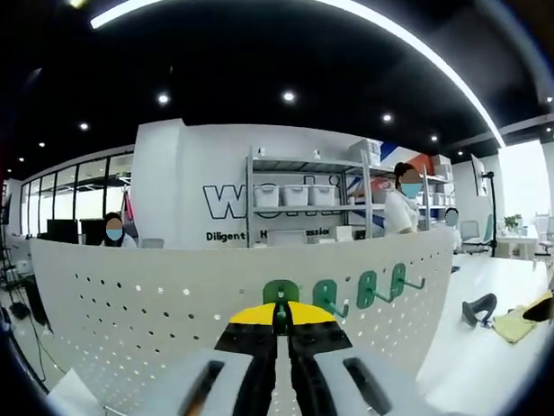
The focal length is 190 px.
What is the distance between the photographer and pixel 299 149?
9.160ft

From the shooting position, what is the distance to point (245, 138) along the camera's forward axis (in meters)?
2.63

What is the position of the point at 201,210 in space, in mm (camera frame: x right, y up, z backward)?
(-1026, -25, -2427)

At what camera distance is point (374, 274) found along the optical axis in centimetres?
17.7

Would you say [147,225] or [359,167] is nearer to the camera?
[147,225]

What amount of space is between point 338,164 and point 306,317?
95.94 inches

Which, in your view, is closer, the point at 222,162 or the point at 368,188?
the point at 368,188

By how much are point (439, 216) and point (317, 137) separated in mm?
3289

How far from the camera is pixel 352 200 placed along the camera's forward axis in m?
2.39

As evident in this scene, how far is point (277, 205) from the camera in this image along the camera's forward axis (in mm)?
2110

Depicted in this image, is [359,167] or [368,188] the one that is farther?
[359,167]

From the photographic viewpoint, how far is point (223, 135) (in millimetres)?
2564

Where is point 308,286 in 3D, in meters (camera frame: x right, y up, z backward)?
(0.029, -0.072, -0.163)

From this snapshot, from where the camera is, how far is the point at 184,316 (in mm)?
139

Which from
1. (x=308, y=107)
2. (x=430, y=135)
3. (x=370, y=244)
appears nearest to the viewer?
(x=370, y=244)

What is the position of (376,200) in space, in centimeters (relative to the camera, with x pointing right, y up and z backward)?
(165.4, 13.8, -286.5)

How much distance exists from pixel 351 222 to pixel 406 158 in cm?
215.7

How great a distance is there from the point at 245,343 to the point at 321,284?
120 mm

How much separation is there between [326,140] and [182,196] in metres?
2.38

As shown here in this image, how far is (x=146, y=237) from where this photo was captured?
6.572 feet

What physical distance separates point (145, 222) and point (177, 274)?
247.2 centimetres

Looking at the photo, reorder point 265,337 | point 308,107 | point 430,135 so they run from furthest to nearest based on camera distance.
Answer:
point 430,135
point 308,107
point 265,337

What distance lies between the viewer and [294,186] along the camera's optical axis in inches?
82.74
